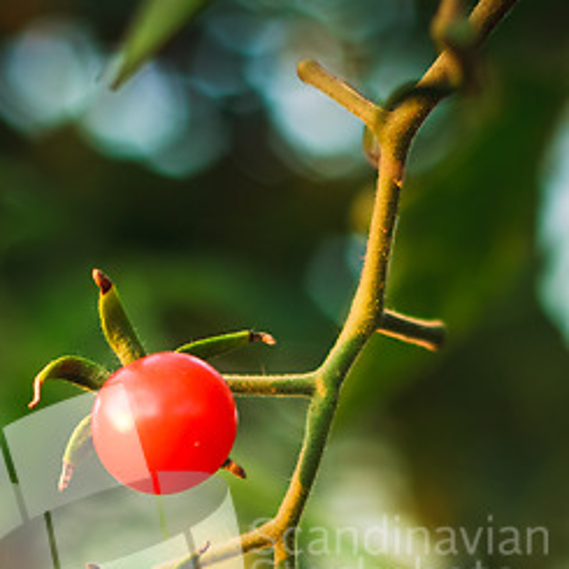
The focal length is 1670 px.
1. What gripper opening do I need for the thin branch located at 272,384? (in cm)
approx. 0.3 centimeters
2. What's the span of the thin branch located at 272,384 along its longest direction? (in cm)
approx. 1.2 centimeters
